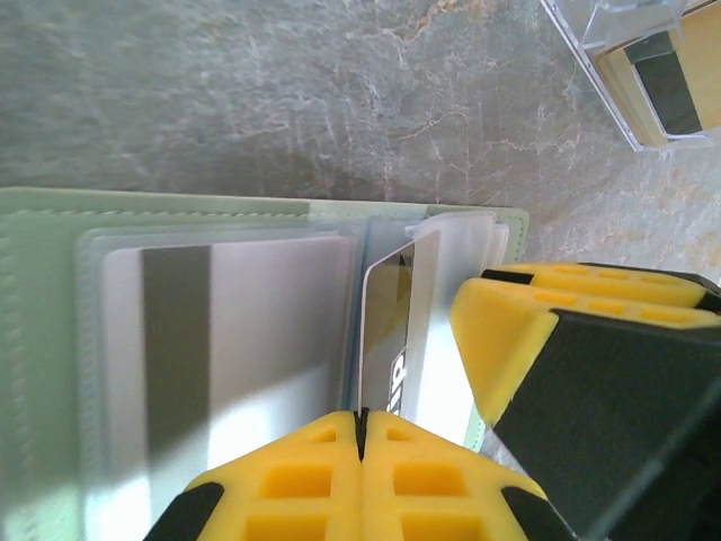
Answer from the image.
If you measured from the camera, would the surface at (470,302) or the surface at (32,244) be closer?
The surface at (32,244) is in front.
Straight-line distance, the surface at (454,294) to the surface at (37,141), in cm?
Somewhere around 11.8 centimetres.
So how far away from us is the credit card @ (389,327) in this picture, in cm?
I'd estimate 12.4 centimetres.
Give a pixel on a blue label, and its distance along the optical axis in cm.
No blue label in view, so I can't say.
